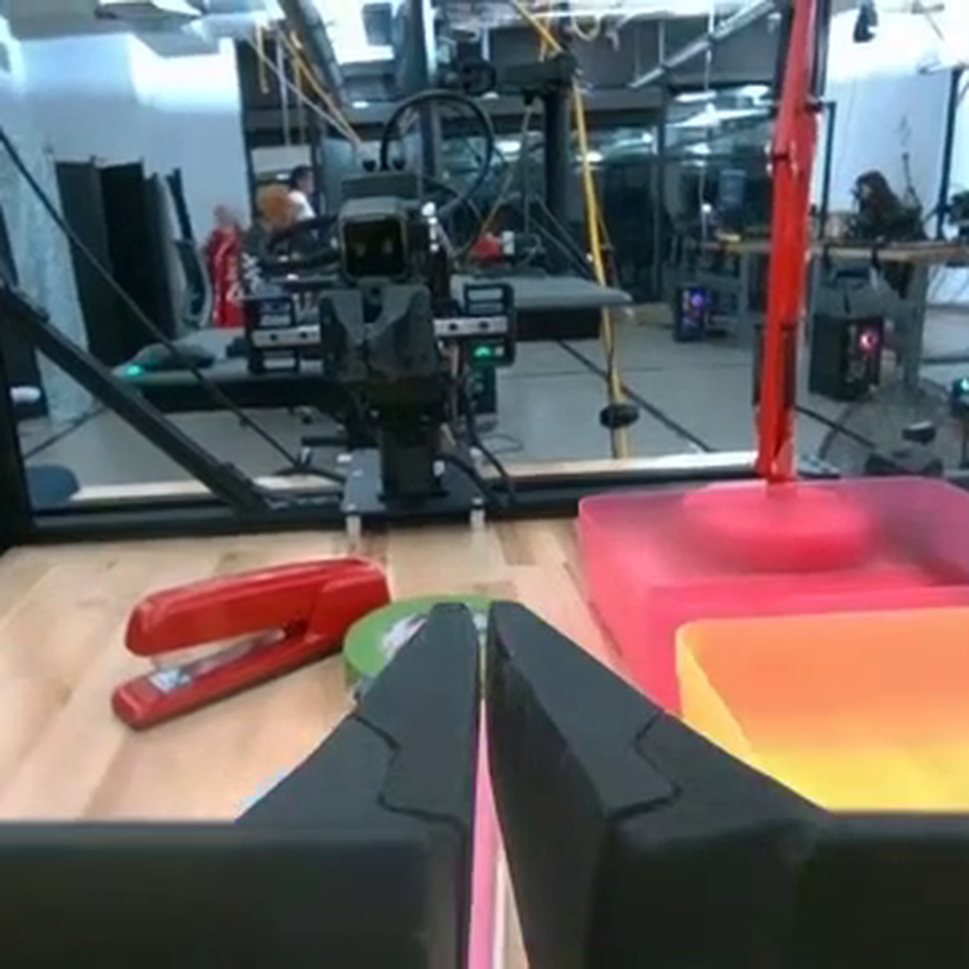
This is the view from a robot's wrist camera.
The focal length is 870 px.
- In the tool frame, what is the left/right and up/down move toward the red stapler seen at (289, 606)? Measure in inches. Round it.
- Left 3 in, down 8 in.
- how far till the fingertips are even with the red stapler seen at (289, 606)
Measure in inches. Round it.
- Approx. 14 in.
